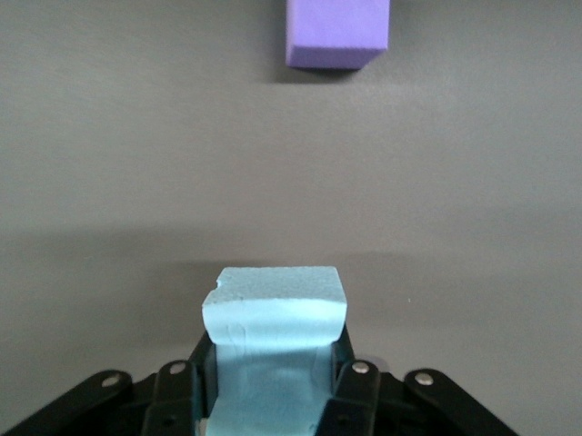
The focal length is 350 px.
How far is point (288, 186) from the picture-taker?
0.29 m

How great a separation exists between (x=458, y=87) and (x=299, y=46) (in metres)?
0.15

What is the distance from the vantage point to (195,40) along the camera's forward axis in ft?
0.87

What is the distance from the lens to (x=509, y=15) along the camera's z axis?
28.4 cm

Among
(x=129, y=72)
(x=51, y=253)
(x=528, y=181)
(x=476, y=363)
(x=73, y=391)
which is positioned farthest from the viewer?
(x=476, y=363)

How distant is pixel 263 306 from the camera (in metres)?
0.14

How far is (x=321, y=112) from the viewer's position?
28.5 cm

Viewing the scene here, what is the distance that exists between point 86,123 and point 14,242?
115mm

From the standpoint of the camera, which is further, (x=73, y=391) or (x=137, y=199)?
(x=137, y=199)

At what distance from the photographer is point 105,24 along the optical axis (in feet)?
0.84

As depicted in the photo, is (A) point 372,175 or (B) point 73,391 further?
(A) point 372,175

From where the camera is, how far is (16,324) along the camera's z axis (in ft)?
0.97

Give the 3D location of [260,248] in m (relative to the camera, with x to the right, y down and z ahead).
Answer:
(-0.028, 0.025, 0.302)

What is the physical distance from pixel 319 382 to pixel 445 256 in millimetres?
226

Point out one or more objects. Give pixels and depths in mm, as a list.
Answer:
- purple cube (337, 34): 229 mm

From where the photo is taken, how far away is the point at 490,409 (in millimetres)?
358

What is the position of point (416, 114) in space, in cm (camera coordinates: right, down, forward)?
(10.3, -8.7, 29.3)

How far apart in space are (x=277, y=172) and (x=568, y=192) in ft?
0.88
